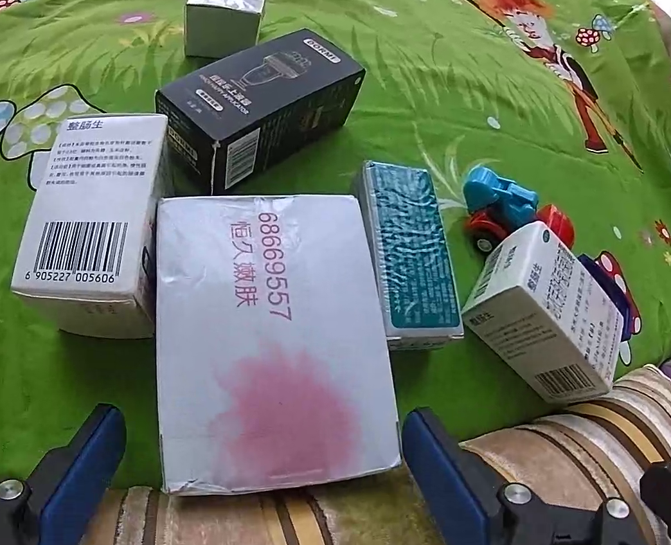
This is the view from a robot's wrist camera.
Prompt: Answer this for the image: the point at 12,202 closer to the camera than the point at 378,540? True or false?
Response: False.

Prompt: Answer this for the image: the point at 209,110 closer to the camera than the point at 175,261? True or false?
Response: False.

Prompt: Answer this for the image: the point at 437,83 closer to the camera than the point at 163,353? True or false?
Response: False.

